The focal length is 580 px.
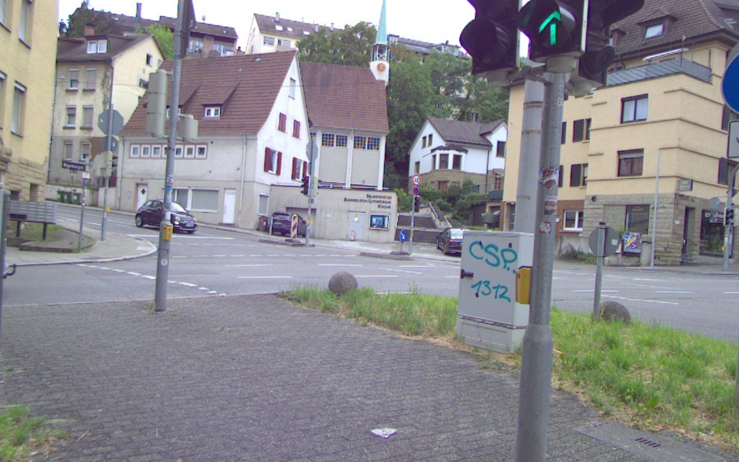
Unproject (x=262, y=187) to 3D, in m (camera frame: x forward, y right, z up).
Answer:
(39.70, -7.45, 2.85)

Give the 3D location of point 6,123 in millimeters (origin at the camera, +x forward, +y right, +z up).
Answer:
(19213, -12805, 3662)

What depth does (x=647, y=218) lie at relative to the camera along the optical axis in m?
35.0

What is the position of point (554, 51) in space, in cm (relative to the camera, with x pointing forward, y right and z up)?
(308, 91, 86)

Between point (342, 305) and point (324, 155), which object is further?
point (324, 155)

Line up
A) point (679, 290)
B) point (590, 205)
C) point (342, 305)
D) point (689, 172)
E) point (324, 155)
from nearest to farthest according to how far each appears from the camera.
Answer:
point (342, 305) → point (679, 290) → point (689, 172) → point (590, 205) → point (324, 155)

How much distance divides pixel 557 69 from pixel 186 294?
277 inches

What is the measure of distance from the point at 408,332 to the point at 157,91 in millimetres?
4539

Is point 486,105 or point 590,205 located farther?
point 590,205

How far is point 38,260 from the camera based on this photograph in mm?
8453

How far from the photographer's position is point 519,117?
7447 mm

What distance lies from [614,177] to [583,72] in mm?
35754

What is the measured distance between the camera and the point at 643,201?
35.2 meters

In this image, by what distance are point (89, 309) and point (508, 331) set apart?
5182mm

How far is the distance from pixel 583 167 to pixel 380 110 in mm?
24935

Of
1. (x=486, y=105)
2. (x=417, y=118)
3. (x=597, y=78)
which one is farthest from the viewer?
(x=417, y=118)

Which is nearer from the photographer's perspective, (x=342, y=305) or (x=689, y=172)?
(x=342, y=305)

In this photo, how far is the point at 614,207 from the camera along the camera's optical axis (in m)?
36.6

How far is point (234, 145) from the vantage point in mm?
39011

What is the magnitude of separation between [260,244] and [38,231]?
13416mm

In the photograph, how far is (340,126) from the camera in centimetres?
5679

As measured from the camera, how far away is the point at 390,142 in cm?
7693

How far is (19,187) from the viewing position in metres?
20.5
